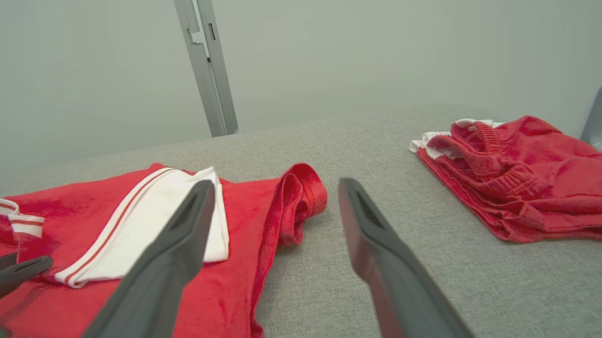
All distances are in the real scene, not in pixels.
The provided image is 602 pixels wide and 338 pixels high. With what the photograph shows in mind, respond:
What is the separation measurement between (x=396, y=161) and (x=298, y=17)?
365 mm

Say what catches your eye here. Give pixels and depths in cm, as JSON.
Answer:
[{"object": "garment", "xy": [215, 316], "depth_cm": 20.0}, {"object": "metal post", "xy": [198, 33], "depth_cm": 56.5}]

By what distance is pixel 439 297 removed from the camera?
70mm

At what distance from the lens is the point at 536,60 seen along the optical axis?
66.5 centimetres

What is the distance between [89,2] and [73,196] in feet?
1.394

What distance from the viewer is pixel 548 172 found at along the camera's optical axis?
0.277m

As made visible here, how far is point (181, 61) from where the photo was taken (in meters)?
0.588

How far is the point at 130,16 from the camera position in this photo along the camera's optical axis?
533mm

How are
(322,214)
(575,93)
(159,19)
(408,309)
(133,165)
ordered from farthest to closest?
(575,93) > (159,19) > (133,165) > (322,214) > (408,309)

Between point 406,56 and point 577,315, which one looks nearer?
point 577,315

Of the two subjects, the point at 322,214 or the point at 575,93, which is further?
the point at 575,93

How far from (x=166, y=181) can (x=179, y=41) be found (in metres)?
0.376

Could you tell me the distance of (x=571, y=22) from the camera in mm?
633

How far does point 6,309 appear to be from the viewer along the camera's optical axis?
0.684ft

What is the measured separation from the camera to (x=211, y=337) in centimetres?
19.0

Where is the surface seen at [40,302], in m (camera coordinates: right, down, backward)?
(-0.203, 0.105, -0.215)

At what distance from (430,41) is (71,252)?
0.670 m

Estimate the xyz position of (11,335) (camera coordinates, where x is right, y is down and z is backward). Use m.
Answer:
(-0.212, 0.123, -0.196)
